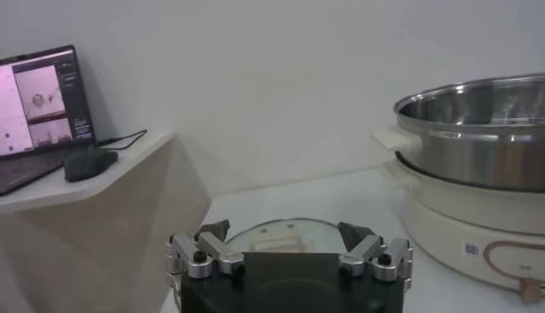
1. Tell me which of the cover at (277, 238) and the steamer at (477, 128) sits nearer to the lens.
the steamer
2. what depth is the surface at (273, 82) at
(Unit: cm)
69.3 cm
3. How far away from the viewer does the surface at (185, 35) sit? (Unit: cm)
66.8 cm
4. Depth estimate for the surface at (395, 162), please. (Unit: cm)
44.2 cm
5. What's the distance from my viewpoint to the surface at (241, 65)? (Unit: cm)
68.3 cm
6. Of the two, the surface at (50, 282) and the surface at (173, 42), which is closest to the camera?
the surface at (173, 42)
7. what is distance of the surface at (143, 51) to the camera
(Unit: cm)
68.6 cm
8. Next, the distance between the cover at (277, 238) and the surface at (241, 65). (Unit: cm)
43.5 cm
